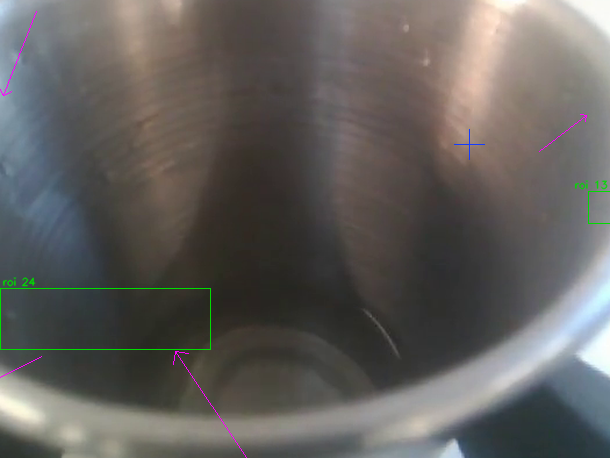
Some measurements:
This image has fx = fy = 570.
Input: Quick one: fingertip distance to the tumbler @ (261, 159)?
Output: 4.2 centimetres
